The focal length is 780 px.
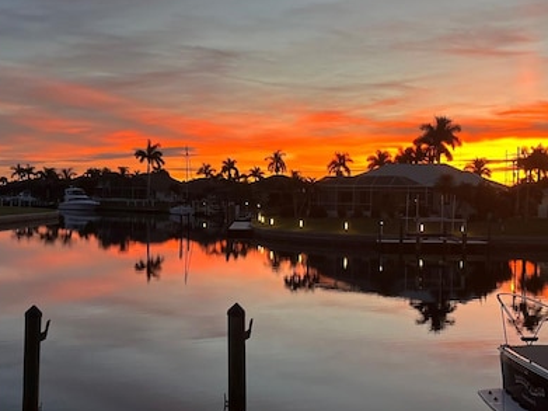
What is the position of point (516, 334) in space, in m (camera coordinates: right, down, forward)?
(7.31, 3.89, 23.16)

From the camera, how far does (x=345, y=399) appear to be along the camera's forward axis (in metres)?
15.8

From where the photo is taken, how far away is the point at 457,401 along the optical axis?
50.8 feet

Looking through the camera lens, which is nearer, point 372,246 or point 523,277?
point 523,277

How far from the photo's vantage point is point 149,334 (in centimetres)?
2306

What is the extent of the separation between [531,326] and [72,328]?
1434cm

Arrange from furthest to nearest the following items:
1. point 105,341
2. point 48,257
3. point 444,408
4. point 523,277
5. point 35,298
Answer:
point 48,257 → point 523,277 → point 35,298 → point 105,341 → point 444,408

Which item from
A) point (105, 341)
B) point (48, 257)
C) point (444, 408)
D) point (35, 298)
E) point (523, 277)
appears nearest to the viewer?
point (444, 408)

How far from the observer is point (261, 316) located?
2707 cm

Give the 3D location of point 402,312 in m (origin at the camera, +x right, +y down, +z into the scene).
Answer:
(4.65, 3.84, 27.93)

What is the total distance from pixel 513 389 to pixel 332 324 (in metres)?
12.0

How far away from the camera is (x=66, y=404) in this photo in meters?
15.1

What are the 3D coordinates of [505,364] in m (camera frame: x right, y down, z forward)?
(4.25, 2.91, 14.11)

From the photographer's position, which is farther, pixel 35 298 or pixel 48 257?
pixel 48 257

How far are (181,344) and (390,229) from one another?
152ft

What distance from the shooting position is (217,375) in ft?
57.6

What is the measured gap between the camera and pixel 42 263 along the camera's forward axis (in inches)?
1795

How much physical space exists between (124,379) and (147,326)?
24.5ft

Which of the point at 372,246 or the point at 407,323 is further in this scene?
the point at 372,246

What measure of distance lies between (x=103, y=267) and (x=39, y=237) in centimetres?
2727

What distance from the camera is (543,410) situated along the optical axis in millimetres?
12533

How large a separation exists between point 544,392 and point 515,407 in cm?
84

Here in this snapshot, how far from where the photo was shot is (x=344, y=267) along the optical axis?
44017 millimetres
